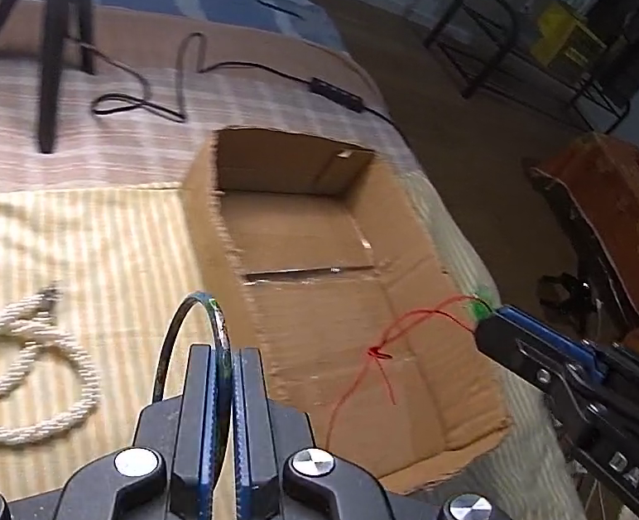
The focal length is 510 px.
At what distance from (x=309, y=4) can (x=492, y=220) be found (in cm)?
85.2

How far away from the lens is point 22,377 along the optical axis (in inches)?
9.43

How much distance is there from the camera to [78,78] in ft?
1.281

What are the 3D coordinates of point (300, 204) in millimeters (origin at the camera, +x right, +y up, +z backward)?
(-16, 47, -429)

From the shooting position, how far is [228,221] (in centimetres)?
37.4

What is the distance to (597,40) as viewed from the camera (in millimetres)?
1954

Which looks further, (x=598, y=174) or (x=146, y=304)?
(x=598, y=174)

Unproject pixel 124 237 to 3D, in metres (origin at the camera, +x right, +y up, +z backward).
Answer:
(-0.130, 0.015, -0.325)

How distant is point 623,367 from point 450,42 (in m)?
2.232

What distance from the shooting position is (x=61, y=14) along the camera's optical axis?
0.288 metres

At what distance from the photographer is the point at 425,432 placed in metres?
0.362

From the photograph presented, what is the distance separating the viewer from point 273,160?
0.391 m

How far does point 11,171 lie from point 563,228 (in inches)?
68.03

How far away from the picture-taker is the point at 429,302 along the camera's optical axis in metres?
0.396

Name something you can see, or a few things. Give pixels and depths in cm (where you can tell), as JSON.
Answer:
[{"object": "open cardboard box", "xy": [410, 240], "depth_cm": 41.2}, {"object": "black tripod", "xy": [54, 41], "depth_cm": 29.8}, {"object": "white pearl necklace", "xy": [21, 373]}, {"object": "thin dark bangle", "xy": [180, 333]}, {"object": "rack", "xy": [514, 21], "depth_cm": 163.6}]

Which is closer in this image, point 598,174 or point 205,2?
point 205,2

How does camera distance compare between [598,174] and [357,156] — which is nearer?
[357,156]

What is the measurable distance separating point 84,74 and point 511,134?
183.0 centimetres
